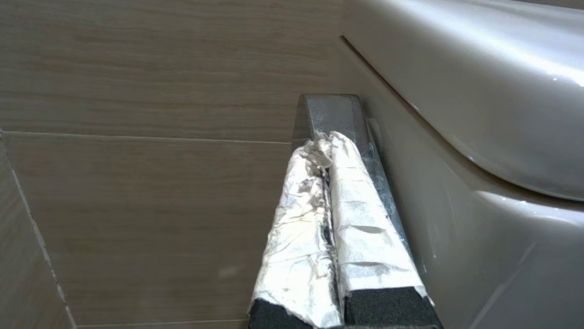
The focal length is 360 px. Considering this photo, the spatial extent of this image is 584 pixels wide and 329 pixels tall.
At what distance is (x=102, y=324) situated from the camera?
60.9cm

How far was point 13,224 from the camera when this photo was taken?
1.421 feet

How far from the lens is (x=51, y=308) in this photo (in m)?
0.537

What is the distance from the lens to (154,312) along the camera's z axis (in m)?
0.615

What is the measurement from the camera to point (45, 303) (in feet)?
1.701

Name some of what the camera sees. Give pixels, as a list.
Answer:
- dark flush lever (328, 113)
- tank (485, 106)
